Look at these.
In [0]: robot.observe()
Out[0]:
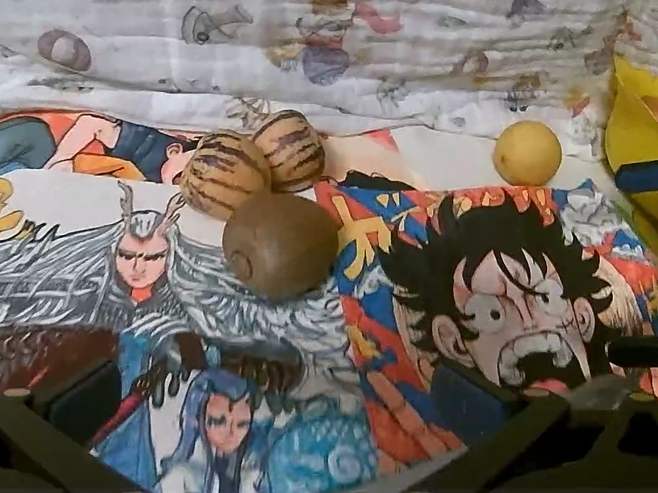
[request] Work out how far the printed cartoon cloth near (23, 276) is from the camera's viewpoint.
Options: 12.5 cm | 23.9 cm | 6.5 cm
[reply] 23.9 cm
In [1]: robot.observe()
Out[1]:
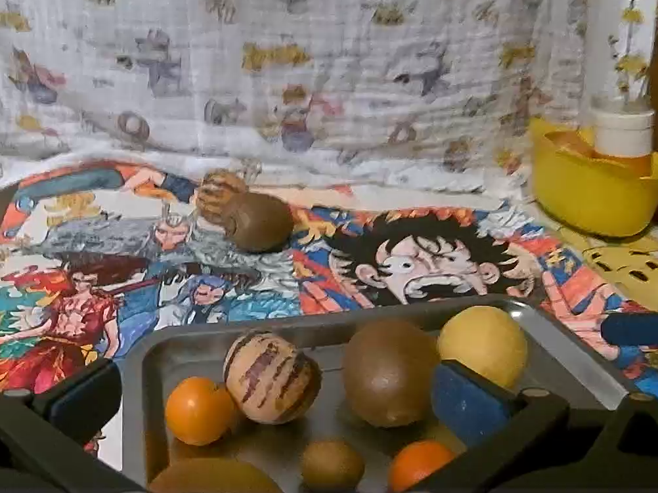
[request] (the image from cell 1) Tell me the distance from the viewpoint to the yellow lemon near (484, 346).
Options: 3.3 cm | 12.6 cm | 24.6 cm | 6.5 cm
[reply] 24.6 cm
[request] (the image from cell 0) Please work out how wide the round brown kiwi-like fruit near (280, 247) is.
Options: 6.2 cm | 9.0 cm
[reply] 6.2 cm
